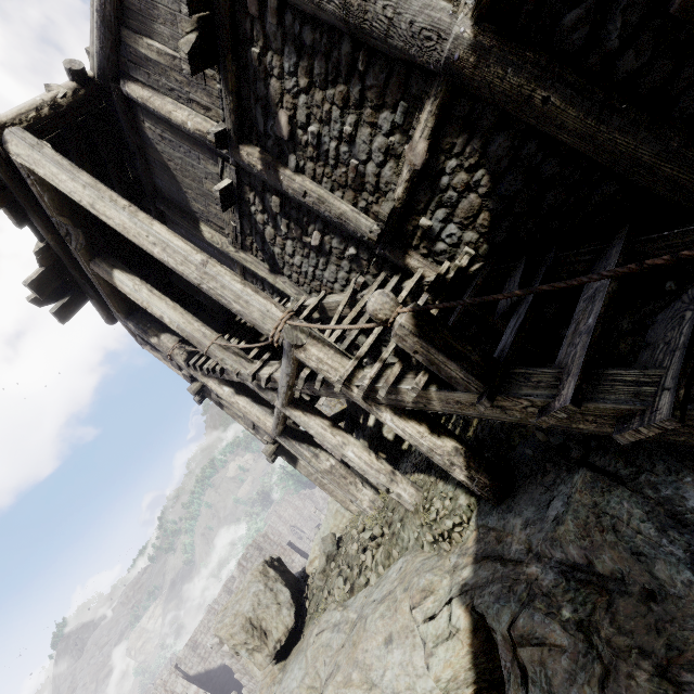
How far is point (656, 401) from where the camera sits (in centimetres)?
202

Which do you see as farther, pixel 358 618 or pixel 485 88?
pixel 358 618

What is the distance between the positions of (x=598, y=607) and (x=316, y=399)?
928cm

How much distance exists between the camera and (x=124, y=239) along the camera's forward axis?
8.05 m

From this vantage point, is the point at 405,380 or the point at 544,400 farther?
the point at 405,380

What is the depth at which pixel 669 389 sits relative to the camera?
1.99 metres

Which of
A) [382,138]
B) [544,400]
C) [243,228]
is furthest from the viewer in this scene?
[243,228]

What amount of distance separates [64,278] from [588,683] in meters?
9.80

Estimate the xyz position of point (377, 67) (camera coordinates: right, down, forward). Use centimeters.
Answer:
(32, -292, 362)

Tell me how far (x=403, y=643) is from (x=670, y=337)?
4559 mm

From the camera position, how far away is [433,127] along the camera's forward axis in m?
3.64

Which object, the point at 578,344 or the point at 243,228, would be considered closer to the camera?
the point at 578,344

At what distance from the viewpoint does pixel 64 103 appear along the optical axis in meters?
5.62

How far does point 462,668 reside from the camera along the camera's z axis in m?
3.32

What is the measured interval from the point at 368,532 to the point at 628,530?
5.31m

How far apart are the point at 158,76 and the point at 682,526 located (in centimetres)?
805

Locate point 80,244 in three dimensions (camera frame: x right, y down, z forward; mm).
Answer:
(-4966, -1911, 6473)

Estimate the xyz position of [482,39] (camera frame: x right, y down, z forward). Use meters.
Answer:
(1.13, -2.56, 2.89)

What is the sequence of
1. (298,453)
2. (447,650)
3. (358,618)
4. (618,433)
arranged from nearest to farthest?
(618,433)
(447,650)
(358,618)
(298,453)

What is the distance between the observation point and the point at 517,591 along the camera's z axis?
9.89ft

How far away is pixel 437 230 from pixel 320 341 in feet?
7.00

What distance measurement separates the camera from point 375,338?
445cm

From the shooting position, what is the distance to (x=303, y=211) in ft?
19.0
